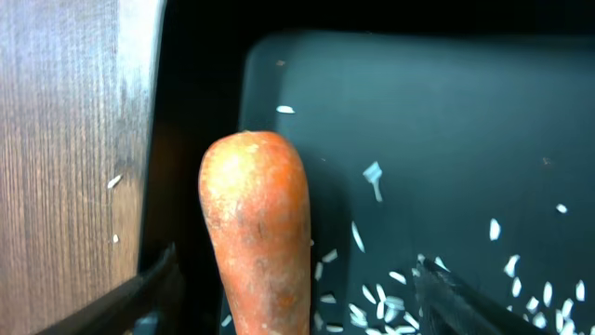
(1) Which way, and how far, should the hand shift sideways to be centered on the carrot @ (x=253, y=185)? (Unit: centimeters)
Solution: It's 1.1 cm left.
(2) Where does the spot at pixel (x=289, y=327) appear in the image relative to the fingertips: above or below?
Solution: In the image, the spot at pixel (x=289, y=327) is below the fingertips.
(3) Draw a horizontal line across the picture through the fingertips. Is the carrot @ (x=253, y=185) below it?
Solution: No.
